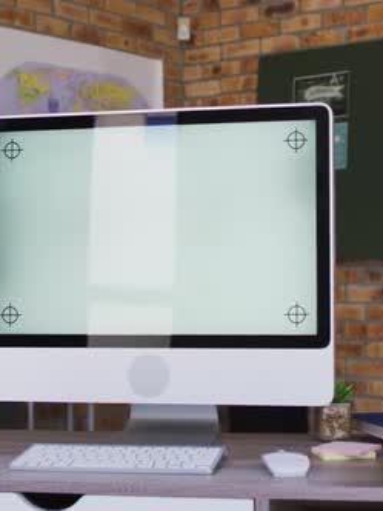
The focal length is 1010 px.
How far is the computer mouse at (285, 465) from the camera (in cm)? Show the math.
Edges: (262, 462), (310, 462)
True size ≈ 7.0 cm
Apparent size = 310 - 262 = 48 px
Depth = focal length · true size / apparent size = 1010 · 7.0 / 48 = 147.3 cm
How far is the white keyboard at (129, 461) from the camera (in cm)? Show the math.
Edges: (15, 458), (221, 461)
True size ≈ 31.2 cm
Apparent size = √((221 - 15)² + (461 - 458)²) = 206 px
Depth = focal length · true size / apparent size = 1010 · 31.2 / 206 = 153.0 cm
